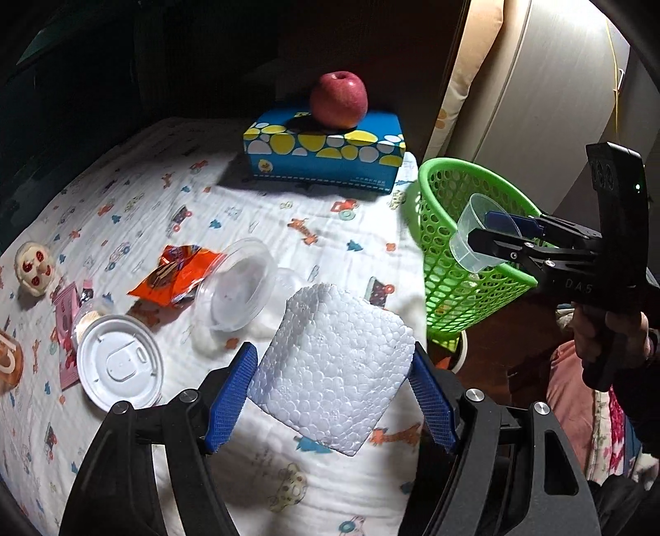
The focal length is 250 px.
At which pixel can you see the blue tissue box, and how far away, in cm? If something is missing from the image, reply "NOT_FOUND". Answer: (326, 153), 30.9 centimeters
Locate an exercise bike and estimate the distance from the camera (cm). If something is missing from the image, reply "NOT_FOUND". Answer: NOT_FOUND
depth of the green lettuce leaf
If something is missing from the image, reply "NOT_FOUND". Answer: NOT_FOUND
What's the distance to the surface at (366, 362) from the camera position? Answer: Around 9.5 centimeters
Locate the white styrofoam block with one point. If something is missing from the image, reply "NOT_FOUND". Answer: (332, 367)
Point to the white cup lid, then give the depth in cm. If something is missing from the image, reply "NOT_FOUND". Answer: (120, 363), 17.0 centimeters
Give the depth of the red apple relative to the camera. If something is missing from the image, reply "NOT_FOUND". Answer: Around 25.7 centimeters
